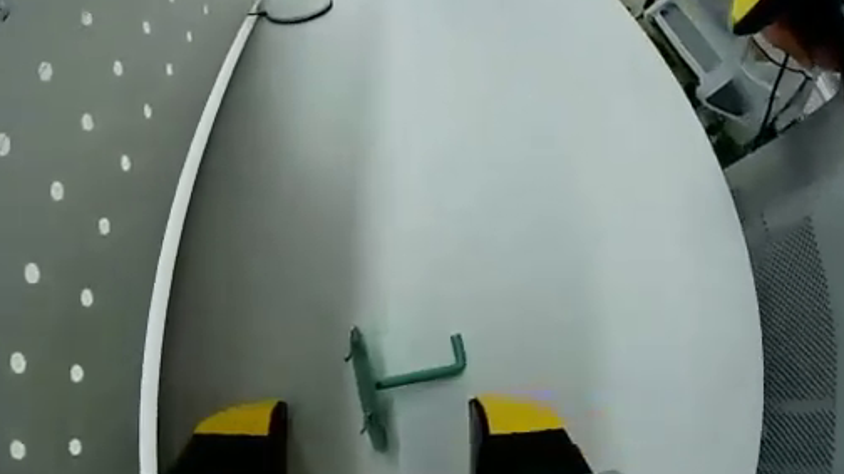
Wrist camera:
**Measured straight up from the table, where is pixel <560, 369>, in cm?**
0.0 centimetres

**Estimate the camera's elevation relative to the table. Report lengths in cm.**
13.8 centimetres

